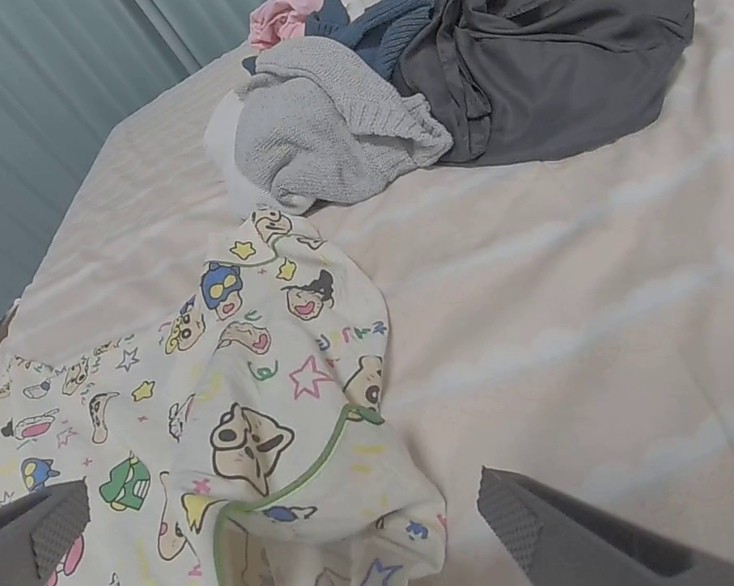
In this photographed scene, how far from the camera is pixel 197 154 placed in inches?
23.29

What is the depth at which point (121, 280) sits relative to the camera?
17.48 inches

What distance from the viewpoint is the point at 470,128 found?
332 millimetres

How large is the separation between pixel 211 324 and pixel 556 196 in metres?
0.270

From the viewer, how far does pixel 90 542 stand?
8.82 inches

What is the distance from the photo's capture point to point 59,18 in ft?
3.142

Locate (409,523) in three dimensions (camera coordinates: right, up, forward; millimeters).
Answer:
(22, -103, 178)

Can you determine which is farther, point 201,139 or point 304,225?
point 201,139

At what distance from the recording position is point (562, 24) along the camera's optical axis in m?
0.304

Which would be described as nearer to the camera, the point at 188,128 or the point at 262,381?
the point at 262,381

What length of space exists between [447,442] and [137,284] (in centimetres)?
37.1

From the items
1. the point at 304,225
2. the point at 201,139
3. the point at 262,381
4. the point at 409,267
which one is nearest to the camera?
the point at 262,381

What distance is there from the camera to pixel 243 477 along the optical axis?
16.0cm

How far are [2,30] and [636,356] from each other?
1.747 meters

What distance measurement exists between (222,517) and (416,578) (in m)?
0.103

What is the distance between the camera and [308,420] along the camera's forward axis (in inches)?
7.70

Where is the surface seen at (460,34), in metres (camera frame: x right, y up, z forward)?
(0.090, 0.221, 0.331)

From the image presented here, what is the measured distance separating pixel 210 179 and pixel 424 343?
396 millimetres

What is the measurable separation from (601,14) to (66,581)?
597mm

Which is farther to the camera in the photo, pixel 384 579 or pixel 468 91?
pixel 468 91

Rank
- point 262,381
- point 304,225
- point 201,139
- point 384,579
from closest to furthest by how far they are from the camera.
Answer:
point 384,579
point 262,381
point 304,225
point 201,139

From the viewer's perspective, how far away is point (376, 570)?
0.164 m

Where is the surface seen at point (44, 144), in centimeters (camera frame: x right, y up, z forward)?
(-120.4, 57.5, 123.3)
